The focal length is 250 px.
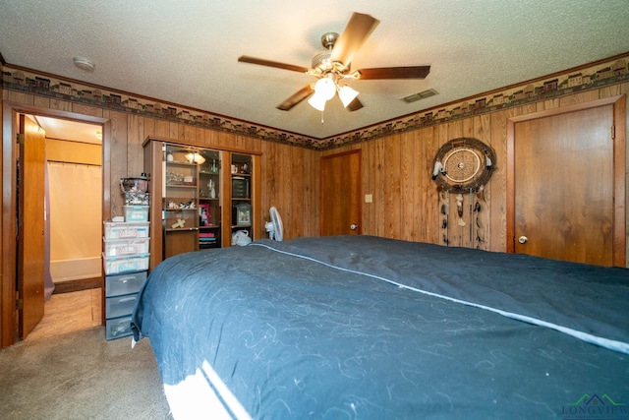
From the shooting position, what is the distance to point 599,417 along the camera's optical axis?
420 millimetres

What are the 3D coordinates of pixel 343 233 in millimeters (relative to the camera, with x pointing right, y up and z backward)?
(454, -369, -3910)

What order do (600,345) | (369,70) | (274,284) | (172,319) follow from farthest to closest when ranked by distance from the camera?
(369,70) → (172,319) → (274,284) → (600,345)

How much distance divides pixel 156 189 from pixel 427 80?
108 inches

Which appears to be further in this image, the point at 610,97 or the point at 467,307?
the point at 610,97

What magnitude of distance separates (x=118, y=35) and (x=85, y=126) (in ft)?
8.45

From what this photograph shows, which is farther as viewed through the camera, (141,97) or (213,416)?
(141,97)

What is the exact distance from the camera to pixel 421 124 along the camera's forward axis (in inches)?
119

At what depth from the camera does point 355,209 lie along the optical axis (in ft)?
12.3

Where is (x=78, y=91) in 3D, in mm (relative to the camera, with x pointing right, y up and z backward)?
(-2243, 1119, -2371)

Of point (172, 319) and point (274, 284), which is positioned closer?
point (274, 284)

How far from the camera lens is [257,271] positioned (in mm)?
1223

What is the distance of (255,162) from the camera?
3096mm

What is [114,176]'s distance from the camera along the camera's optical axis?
256 centimetres

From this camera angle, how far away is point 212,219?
9.59 feet

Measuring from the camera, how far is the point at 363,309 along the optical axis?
819 millimetres

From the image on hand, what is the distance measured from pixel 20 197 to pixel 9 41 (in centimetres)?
124

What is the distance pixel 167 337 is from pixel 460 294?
1384 mm

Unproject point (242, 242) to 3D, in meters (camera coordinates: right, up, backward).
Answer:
(-0.85, -0.38, -2.92)

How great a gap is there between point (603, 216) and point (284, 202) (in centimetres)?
337

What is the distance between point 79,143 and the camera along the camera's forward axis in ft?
13.9

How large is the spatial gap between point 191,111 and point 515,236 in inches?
147

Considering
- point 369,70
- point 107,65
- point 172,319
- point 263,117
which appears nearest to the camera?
point 172,319
